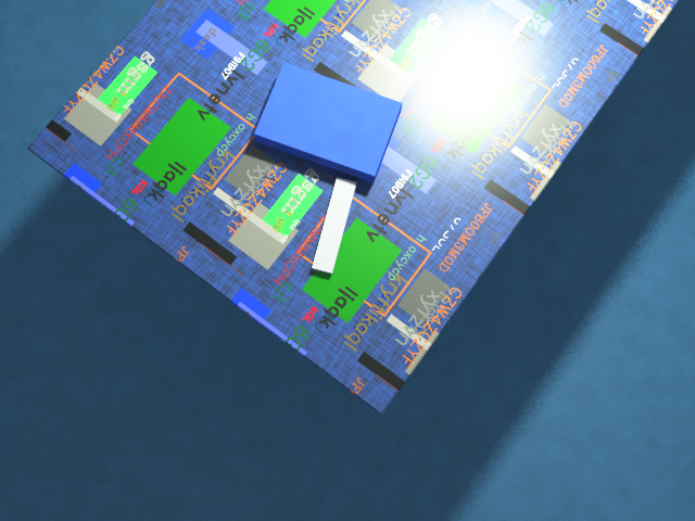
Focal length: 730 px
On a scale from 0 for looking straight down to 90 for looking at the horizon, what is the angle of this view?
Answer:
about 12°
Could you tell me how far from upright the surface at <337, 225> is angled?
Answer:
about 89°
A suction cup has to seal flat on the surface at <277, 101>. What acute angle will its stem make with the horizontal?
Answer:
about 90°
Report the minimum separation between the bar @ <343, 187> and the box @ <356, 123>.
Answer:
about 11 mm
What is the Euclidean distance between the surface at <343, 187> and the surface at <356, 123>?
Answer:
about 95 mm
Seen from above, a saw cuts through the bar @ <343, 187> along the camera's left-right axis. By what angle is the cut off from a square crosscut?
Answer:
about 14°
